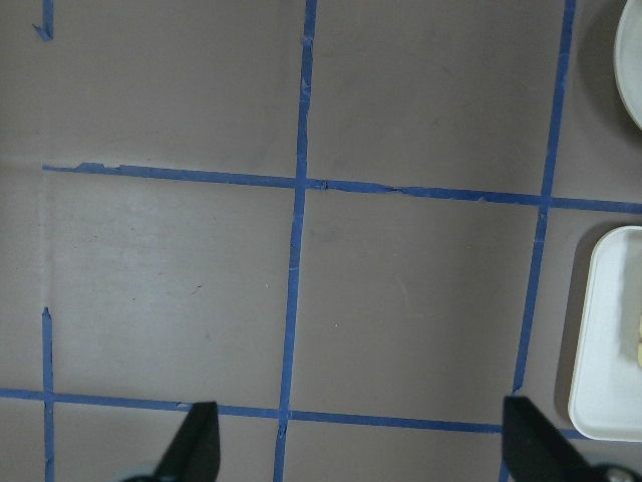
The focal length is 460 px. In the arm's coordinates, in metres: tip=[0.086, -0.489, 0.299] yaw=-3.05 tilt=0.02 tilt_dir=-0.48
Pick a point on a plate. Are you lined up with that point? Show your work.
Plate: at (605, 402)
Going straight down, the gripper lands at: (340, 273)
Error right in the image ≈ 0.274 m
Error up in the image ≈ -0.140 m
Image right, in the arm's axes = (cos(yaw), sin(yaw)) = (cos(-3.05), sin(-3.05)) = (-0.996, -0.091)
Image up, in the arm's axes = (-sin(yaw), cos(yaw)) = (0.091, -0.996)
Move = error right · image right + error up · image up = 0.274 · (-0.996, -0.091) + (-0.140) · (0.091, -0.996) = (-0.286, 0.115) m
Target = tip + move = (0.086, -0.489) + (-0.286, 0.115) = (-0.200, -0.374) m
Distance to move = √((-0.286)² + 0.115²) = 0.308 m
Lined up (within 0.02 m)? 0.308 ≥ 0.02, so no
